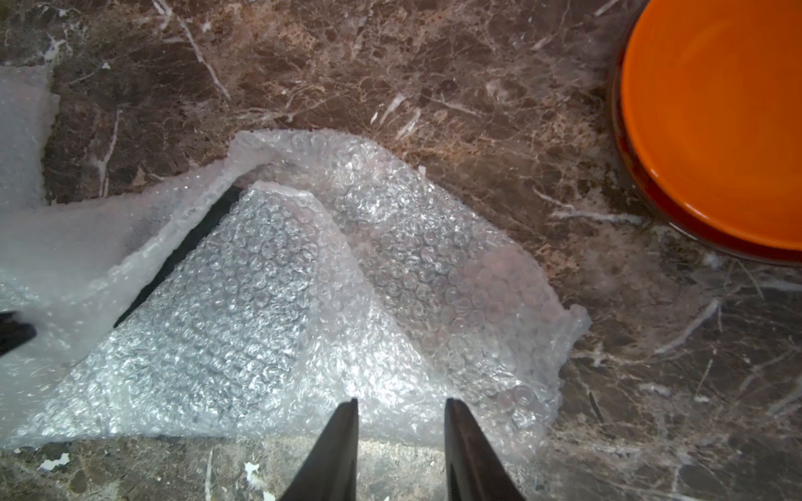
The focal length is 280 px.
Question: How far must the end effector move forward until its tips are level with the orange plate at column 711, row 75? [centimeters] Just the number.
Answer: 11.3

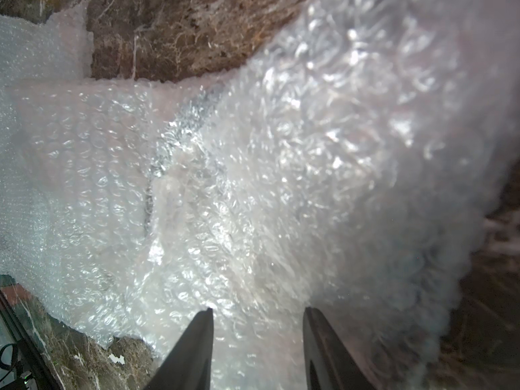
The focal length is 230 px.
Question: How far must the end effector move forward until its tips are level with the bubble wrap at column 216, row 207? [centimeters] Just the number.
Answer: 4.5

